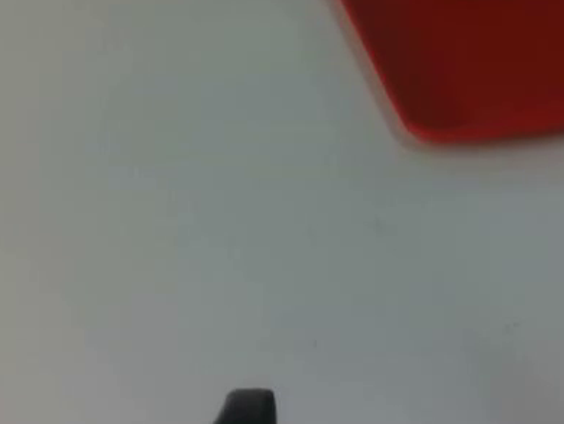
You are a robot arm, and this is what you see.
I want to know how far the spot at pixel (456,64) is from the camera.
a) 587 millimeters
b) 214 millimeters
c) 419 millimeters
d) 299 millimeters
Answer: a)
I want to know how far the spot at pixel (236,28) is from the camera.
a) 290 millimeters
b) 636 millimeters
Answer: b)
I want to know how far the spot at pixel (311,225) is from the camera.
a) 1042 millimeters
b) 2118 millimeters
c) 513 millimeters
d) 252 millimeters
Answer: c)
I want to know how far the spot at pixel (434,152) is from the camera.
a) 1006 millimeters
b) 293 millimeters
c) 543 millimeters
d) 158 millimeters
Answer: c)
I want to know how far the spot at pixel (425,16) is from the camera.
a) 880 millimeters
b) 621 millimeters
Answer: b)
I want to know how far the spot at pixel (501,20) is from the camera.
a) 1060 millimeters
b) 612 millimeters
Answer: b)
